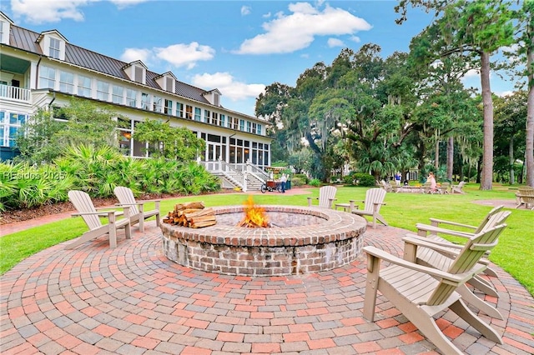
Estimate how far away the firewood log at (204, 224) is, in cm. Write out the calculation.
Edge pixels: (189, 226), (216, 223)
Real size ≈ 39.4 cm
Size in the image = sqrt((216 - 189)^2 + (226 - 223)^2) = 27 px
Focal length ≈ 260 px
Depth = focal length * real size / size in the image = 260 * 39.4 / 27 = 379.4 cm
